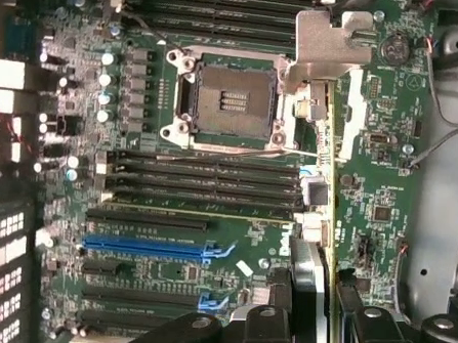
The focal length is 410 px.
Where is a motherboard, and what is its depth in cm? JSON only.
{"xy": [192, 160], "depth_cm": 29.9}
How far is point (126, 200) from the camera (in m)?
0.285
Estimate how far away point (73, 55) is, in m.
0.291
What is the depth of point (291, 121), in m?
0.290
